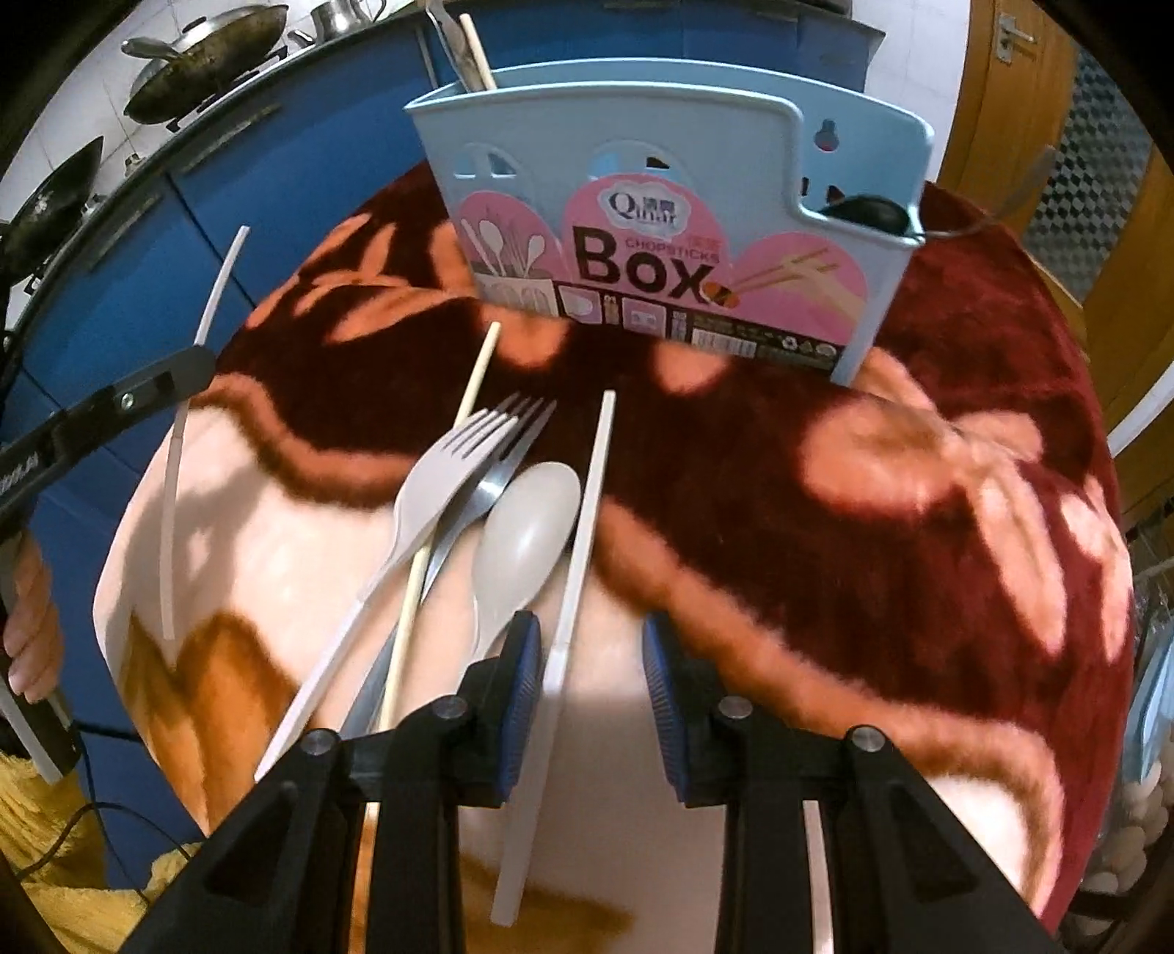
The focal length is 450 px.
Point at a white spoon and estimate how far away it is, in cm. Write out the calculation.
Pixel: (532, 521)
Opposite edges: (474, 629), (563, 463)
Size in pixels = √((563 − 474)² + (629 − 463)²) = 188 px
Real size ≈ 6.0 cm
Depth = focal length × real size / size in pixels = 450 × 6.0 / 188 = 14.4 cm
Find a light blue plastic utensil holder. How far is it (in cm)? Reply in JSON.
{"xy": [739, 137], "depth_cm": 8.8}
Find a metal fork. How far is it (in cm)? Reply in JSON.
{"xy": [475, 501], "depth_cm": 14.3}
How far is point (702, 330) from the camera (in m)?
0.166
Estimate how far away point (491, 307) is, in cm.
19.5
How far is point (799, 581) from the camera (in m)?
0.123
